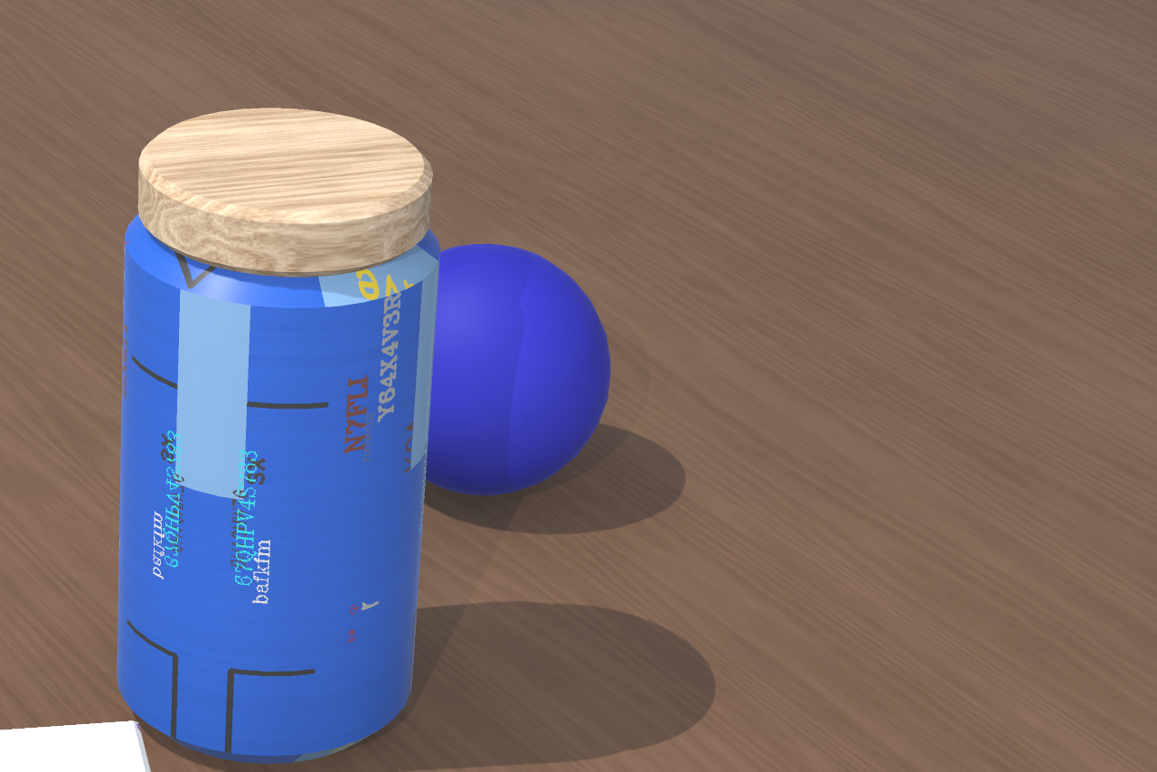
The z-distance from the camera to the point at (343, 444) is 666 mm.
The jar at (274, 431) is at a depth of 660 mm.
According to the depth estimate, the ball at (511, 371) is 790 mm from the camera.
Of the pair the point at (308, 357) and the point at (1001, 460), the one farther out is the point at (1001, 460).
